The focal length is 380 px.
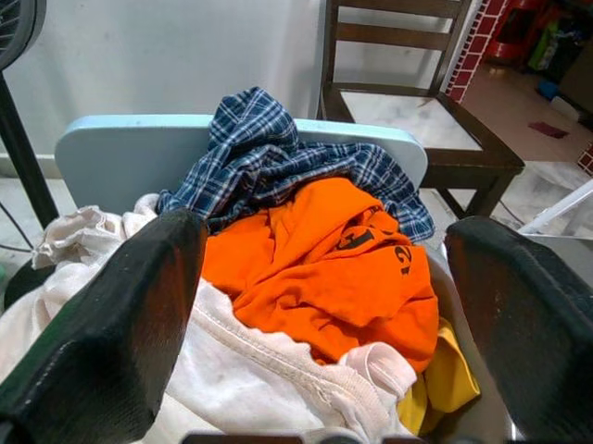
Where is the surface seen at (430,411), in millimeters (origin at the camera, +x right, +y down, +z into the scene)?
(111, 164, 312)

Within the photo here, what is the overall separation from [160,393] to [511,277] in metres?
0.074

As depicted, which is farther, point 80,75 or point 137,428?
point 80,75

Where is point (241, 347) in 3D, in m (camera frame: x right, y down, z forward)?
(-0.028, 0.064, 0.181)

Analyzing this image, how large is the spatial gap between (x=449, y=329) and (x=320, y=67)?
92.7 cm

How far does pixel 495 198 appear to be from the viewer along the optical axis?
33.64 inches

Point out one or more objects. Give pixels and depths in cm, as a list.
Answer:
- orange shirt (324,268): 22.7 cm

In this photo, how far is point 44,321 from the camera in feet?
0.596

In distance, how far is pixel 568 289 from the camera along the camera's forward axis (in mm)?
64

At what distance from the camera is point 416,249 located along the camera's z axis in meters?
0.292

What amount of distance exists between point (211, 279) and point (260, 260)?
0.108ft

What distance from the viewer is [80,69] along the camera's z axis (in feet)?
3.224

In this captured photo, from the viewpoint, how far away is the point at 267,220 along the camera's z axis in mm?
303

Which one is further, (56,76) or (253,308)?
(56,76)

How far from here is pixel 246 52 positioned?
102.1cm

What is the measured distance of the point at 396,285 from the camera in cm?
25.6

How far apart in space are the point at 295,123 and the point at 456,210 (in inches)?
29.28

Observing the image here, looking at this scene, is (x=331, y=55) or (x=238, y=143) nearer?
(x=238, y=143)
